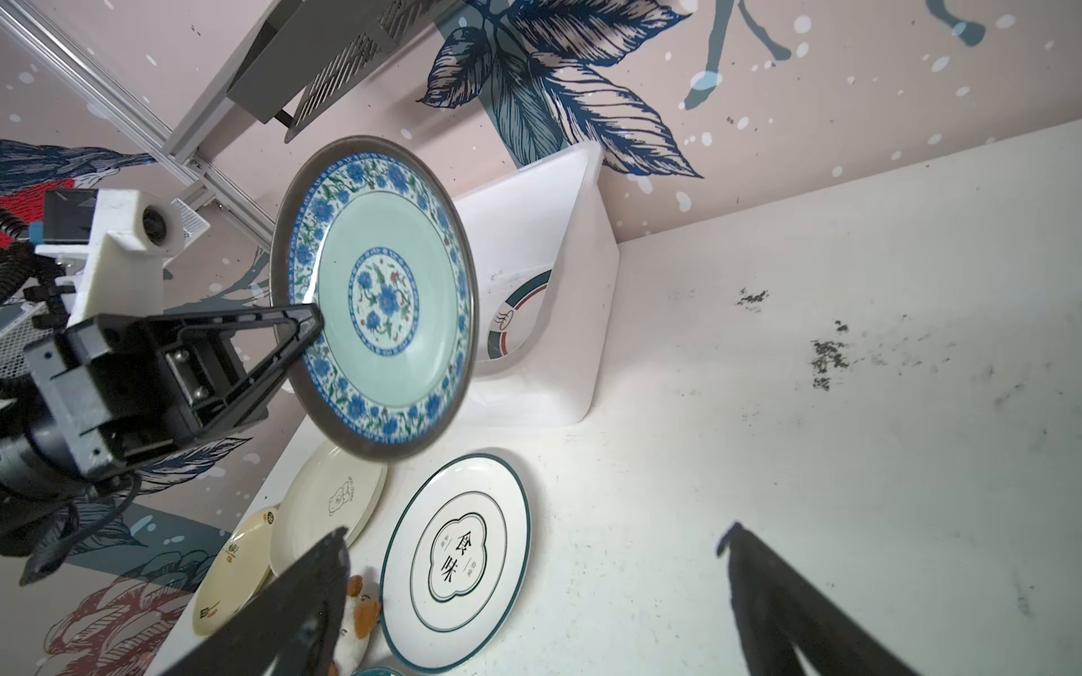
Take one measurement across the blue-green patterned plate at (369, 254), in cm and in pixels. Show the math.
Real size: about 18.7 cm
Edges: (341, 140), (410, 453)
Apparent size = sqrt((410 - 341)^2 + (453 - 140)^2) = 321 px
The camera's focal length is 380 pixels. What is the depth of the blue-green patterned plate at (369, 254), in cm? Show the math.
Distance = focal length * real size / apparent size = 380 * 18.7 / 321 = 22.1 cm
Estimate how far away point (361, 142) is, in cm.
23.4
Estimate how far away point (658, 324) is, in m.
0.430
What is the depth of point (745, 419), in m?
0.323
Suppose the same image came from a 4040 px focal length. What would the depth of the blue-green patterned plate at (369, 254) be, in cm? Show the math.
Distance = focal length * real size / apparent size = 4040 * 18.7 / 321 = 235.4 cm
